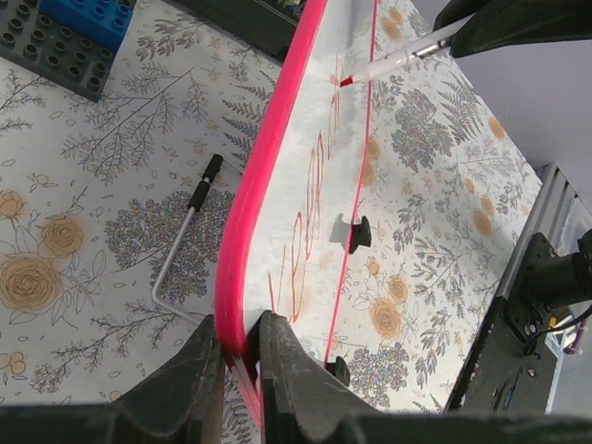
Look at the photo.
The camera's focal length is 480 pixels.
**The marker: nearer than 0.08 meters to the end effector's fingertips?**
No

